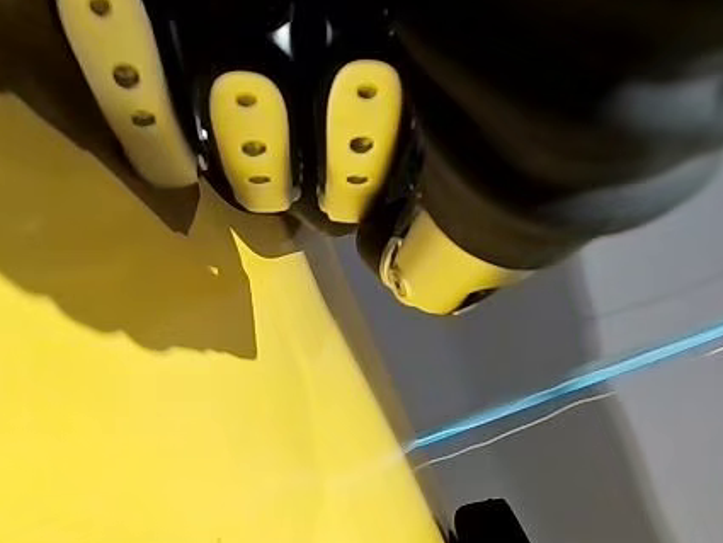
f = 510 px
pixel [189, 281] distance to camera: 108 mm
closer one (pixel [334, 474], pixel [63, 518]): pixel [63, 518]
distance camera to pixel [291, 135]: 91 mm
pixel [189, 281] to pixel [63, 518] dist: 49 mm
